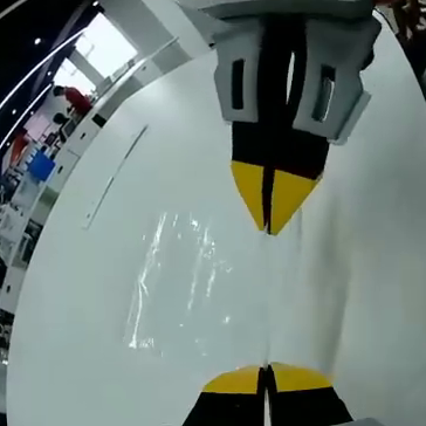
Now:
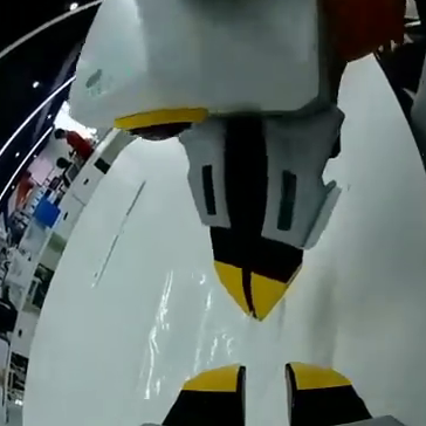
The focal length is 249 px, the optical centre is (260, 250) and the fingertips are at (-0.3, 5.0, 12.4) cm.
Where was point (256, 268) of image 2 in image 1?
[282, 164]
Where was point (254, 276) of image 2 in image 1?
[278, 174]
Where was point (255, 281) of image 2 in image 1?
[278, 181]
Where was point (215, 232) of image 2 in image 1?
[239, 127]
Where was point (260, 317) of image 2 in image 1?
[275, 231]
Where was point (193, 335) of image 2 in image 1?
[188, 271]
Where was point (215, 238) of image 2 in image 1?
[238, 134]
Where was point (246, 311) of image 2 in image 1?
[260, 225]
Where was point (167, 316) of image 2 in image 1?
[159, 255]
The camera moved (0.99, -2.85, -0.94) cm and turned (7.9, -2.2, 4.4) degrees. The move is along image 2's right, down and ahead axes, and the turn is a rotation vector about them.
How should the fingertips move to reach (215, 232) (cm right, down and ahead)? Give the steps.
In image 1: (239, 127)
Lens distortion: too large to triangulate
Depth ≈ 13.4 cm
Right of the camera = (x - centre x) * depth / focal length = (215 - 260) * 13.4 / 249 = -2.4 cm
Down from the camera = (y - centre y) * depth / focal length = (232 - 250) * 13.4 / 249 = -1.0 cm
Offset = (right, down, depth) - fingertips = (-2.4, -1.0, 13.4) - (-0.3, 5.0, 12.4) = (-2.1, -6.0, 1.0) cm
Between the fingers? no
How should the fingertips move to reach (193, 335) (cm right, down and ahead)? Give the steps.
In image 1: (188, 271)
Lens distortion: too large to triangulate
Depth ≈ 25.3 cm
Right of the camera ≈ -7.3 cm
Down from the camera ≈ 9.3 cm
Offset = (right, down, depth) - fingertips = (-7.3, 9.3, 25.3) - (-0.3, 5.0, 12.4) = (-7.0, 4.3, 12.9) cm
Between the fingers? no
